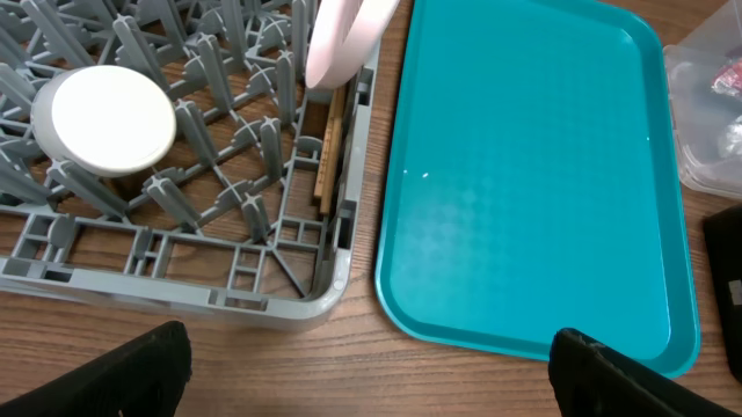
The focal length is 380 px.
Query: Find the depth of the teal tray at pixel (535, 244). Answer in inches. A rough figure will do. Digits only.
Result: 14
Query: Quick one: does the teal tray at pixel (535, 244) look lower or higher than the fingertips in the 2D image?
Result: higher
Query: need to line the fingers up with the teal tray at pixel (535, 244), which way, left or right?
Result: right
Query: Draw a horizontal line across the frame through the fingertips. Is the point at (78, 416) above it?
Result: no
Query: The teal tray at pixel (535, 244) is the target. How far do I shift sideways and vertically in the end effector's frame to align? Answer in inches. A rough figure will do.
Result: right: 6, down: 4
